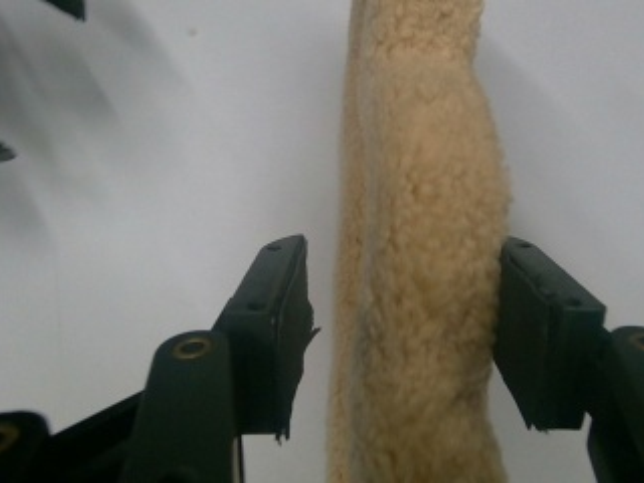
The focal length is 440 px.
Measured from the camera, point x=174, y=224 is 23.3 cm away.
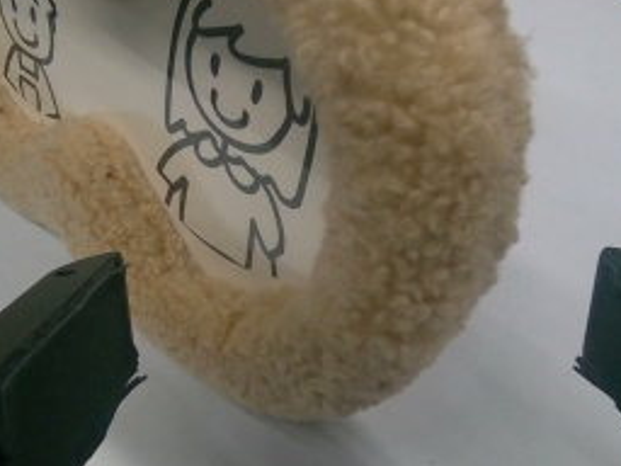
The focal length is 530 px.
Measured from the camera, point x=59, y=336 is 6.9 cm away.
